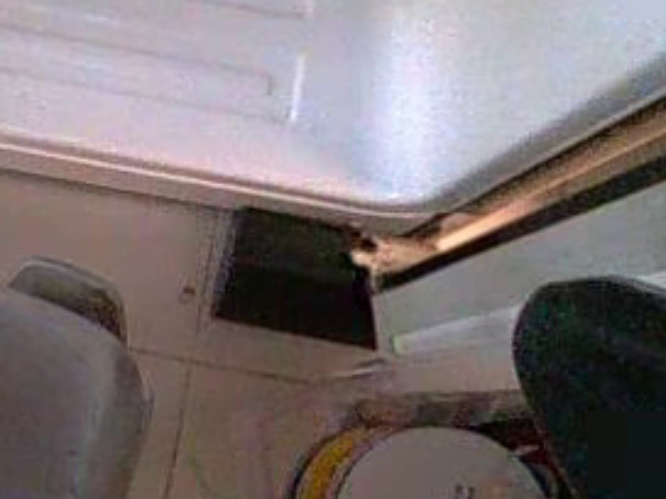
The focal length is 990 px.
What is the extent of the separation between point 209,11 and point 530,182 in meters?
0.197

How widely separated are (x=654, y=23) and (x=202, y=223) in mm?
350

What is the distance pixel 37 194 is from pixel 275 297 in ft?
0.511

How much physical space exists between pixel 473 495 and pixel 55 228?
0.922ft

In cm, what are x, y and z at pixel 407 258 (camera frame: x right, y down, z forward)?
(3.6, 0.4, 52.9)

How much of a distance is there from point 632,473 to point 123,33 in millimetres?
445

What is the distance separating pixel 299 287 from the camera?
1.968 ft

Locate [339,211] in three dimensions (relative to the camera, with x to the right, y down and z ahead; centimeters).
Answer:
(0.2, -2.1, 54.4)

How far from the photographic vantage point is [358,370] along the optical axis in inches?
23.79

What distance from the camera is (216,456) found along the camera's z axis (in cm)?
61.9

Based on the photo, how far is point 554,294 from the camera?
0.106 m

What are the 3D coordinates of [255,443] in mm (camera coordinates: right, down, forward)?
(-49, 120, 624)

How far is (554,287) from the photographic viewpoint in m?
0.107

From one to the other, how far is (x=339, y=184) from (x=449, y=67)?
0.280 ft

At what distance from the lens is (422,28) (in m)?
0.511

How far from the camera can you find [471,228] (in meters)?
0.460

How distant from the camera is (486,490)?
48.0cm

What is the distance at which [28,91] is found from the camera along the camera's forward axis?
1.606 feet
